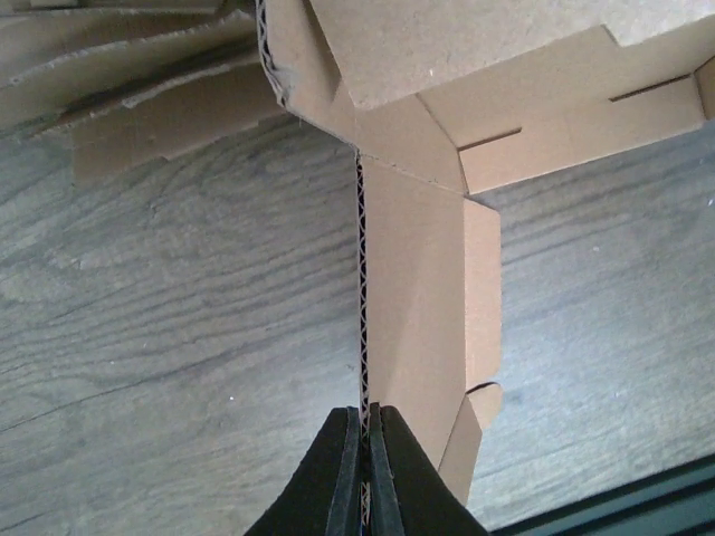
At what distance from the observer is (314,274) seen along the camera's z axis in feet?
0.955

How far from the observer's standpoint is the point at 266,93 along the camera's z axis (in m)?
0.255

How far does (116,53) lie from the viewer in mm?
207

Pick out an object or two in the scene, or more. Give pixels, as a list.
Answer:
- box [419,313]

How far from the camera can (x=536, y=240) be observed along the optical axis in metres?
0.292

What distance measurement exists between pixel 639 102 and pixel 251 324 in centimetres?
26.5

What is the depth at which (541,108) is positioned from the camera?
22.4cm

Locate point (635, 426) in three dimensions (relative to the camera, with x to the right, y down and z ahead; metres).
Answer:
(0.192, 0.108, 0.304)

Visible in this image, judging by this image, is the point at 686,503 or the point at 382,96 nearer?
the point at 382,96

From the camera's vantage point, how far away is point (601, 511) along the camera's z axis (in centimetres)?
30.7

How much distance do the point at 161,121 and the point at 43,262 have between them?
0.418 ft

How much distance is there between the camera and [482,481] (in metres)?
0.304

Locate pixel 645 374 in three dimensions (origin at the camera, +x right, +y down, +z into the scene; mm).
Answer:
(197, 71, 301)

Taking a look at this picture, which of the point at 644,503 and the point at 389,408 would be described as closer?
the point at 389,408

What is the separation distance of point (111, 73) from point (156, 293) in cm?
13.4

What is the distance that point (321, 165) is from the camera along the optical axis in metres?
0.286

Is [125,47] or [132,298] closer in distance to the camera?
[125,47]

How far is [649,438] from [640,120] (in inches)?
8.54
